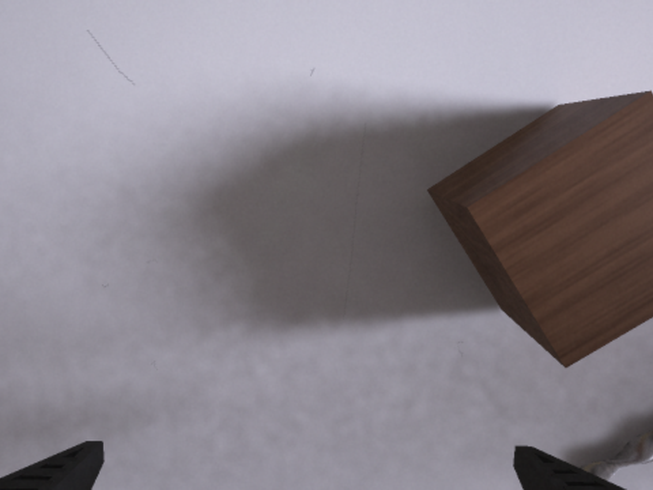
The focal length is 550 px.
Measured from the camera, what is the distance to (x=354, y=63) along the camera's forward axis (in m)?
0.167

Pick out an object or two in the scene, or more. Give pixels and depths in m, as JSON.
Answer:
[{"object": "block", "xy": [587, 222], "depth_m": 0.129}]

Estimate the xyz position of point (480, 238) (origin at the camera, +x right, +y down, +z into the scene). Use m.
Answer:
(0.038, -0.002, 0.136)

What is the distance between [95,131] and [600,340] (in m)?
0.154

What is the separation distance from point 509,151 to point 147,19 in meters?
0.113

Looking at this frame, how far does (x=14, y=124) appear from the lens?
16.8 cm

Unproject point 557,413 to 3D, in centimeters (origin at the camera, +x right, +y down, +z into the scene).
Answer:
(7.9, 5.7, 18.9)

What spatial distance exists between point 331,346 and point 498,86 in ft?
0.321

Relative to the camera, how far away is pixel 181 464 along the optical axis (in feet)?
0.625

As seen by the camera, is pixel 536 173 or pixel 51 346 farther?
pixel 51 346

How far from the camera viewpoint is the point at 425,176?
0.173 metres

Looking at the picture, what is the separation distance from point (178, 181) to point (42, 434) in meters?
0.101

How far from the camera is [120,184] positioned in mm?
172

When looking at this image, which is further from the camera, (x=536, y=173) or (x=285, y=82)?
(x=285, y=82)

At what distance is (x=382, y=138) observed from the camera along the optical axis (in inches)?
6.73

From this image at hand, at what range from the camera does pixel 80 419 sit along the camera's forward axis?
18.7 centimetres

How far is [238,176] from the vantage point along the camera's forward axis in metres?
0.172
